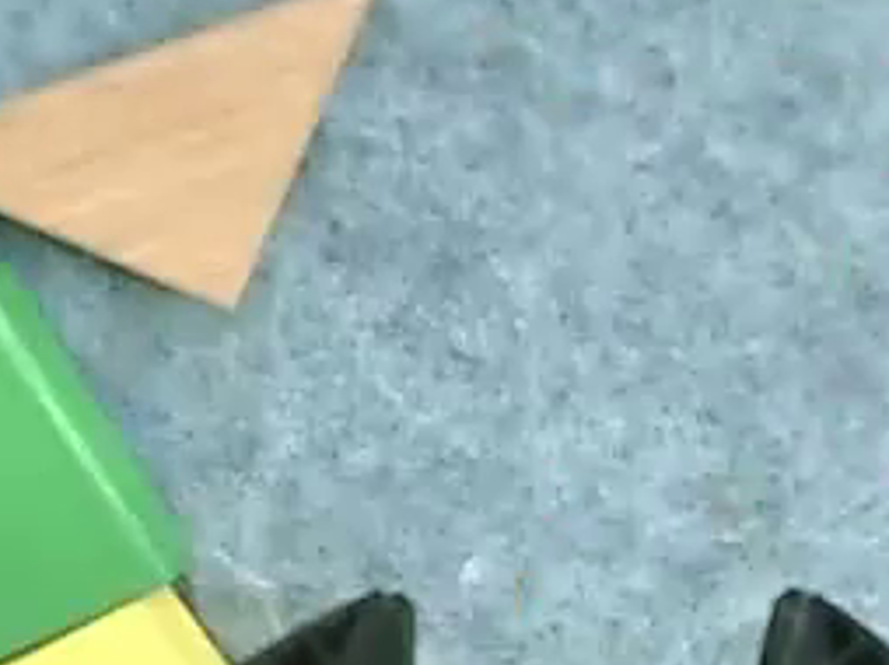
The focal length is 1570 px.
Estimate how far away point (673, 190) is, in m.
0.15
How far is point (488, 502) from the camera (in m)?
0.17
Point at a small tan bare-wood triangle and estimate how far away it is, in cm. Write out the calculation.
Position in the image: (155, 155)
Opposite edges: (125, 58), (211, 299)
Apparent size = sqrt((211 - 125)**2 + (299 - 58)**2) = 256 px
Actual size ~ 2.3 cm
Distance = focal length * actual size / apparent size = 1570 * 2.3 / 256 = 14.1 cm
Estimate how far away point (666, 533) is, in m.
0.17
